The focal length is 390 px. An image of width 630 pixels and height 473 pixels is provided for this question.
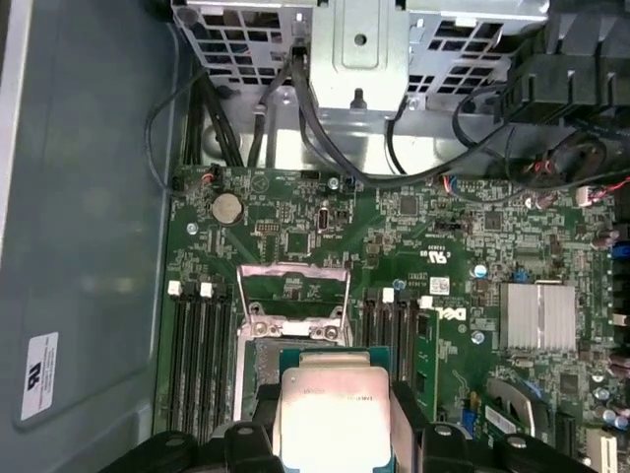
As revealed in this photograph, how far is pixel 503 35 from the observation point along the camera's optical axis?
210mm

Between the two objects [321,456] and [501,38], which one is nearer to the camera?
[321,456]

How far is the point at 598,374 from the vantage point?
0.835 ft

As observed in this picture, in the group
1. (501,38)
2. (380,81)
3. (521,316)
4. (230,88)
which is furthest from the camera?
(230,88)

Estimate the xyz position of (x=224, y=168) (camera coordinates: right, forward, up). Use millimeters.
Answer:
(-61, 270, 50)

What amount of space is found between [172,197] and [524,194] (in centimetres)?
24.1

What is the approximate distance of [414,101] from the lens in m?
0.285

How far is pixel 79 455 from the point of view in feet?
0.587

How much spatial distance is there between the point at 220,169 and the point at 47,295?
5.66 inches

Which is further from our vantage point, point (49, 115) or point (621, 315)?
point (621, 315)

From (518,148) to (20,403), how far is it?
307 millimetres

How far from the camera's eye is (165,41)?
25.1cm

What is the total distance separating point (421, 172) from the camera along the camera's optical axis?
259mm

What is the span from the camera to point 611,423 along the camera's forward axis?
0.251 m

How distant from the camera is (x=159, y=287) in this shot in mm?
258

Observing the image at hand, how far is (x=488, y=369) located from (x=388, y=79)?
19.3 centimetres

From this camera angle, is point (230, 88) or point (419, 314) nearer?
point (419, 314)

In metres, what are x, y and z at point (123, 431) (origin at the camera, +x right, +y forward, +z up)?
(-0.108, 0.222, -0.109)

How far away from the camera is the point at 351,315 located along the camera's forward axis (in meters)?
0.259

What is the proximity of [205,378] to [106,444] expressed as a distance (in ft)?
0.215

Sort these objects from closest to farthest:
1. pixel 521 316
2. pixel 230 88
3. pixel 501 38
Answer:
pixel 501 38
pixel 521 316
pixel 230 88

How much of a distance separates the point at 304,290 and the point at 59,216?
0.495ft

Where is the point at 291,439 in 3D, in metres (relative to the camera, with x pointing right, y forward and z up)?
(-0.008, 0.150, -0.077)
